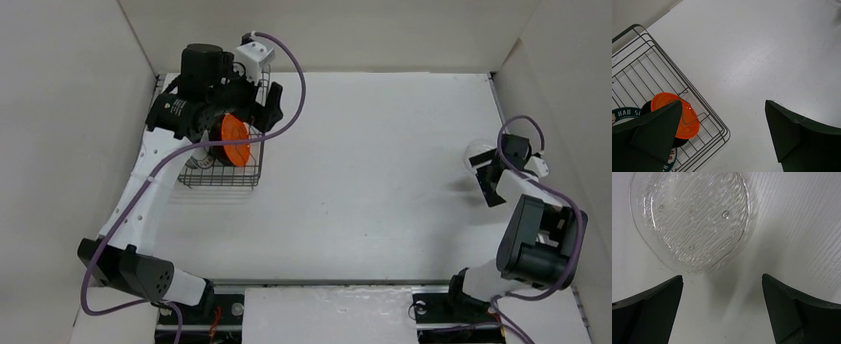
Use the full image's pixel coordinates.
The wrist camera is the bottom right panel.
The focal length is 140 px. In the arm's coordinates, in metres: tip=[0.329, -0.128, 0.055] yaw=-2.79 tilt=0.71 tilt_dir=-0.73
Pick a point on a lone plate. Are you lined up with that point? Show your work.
Lone plate: at (691, 222)
Spot straight below the gripper: (732, 268)
Error right in the picture ≈ -0.052 m
Error up in the picture ≈ 0.056 m
Picture right, in the arm's axes = (cos(yaw), sin(yaw)) = (cos(-2.79), sin(-2.79)) = (-0.939, -0.344)
Picture up, in the arm's axes = (-sin(yaw), cos(yaw)) = (0.344, -0.939)
Move = error right × picture right + error up × picture up = -0.052 × (-0.939, -0.344) + 0.056 × (0.344, -0.939) = (0.068, -0.035) m
Target = tip + move = (0.329, -0.128) + (0.068, -0.035) = (0.397, -0.163) m
Length of the move = √(0.068² + (-0.035)²) = 0.076 m
Lined up (within 0.02 m)? 0.076 ≥ 0.02, so no
